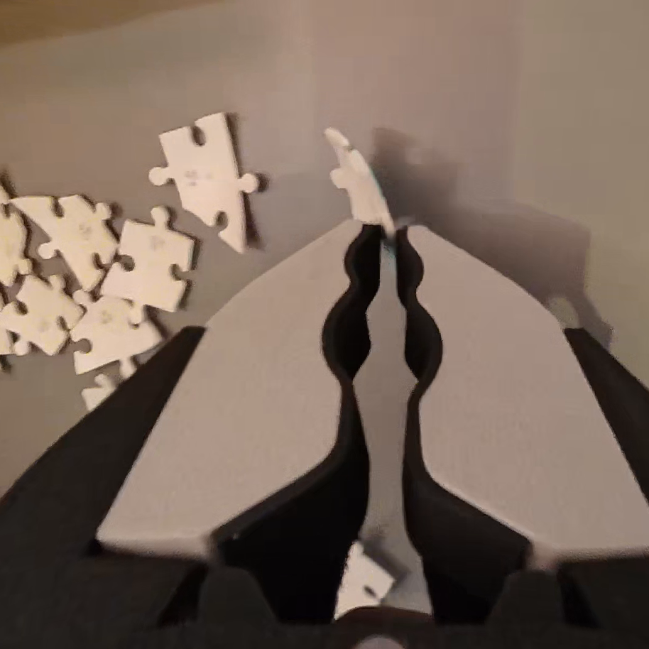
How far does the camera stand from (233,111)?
0.164 m

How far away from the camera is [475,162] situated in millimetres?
139

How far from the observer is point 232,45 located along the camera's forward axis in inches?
6.22

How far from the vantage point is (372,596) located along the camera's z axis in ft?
0.629

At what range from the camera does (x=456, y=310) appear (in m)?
0.096

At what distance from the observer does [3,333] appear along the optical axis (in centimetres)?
23.1

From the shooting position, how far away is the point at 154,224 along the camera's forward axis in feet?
0.618

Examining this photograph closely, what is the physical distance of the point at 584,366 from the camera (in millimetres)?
84
